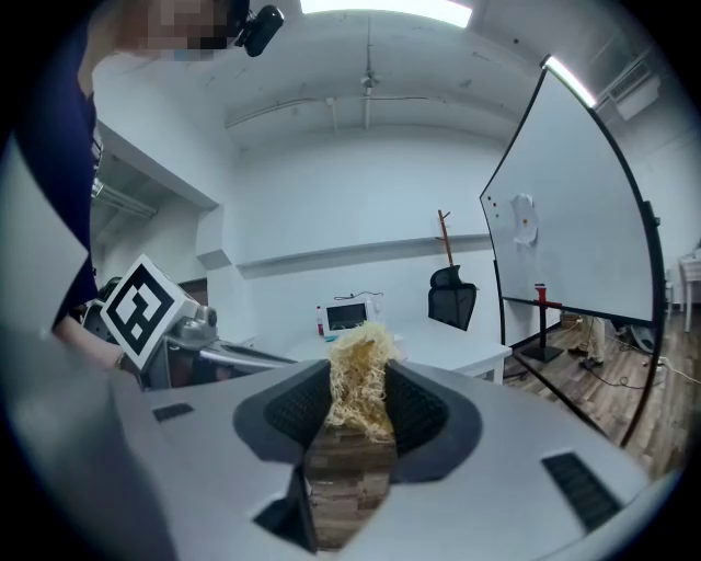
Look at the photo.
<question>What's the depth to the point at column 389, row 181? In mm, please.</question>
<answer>1548</answer>
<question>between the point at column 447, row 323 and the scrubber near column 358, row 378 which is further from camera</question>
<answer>point at column 447, row 323</answer>
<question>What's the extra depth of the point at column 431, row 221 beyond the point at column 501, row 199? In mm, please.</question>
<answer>648</answer>
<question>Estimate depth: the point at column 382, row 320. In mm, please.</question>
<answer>1087</answer>
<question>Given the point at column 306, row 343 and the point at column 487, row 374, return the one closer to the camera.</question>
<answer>point at column 487, row 374</answer>
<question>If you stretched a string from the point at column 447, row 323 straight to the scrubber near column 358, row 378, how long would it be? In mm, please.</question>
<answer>1237</answer>
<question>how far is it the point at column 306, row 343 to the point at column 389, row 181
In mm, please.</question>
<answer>1669</answer>
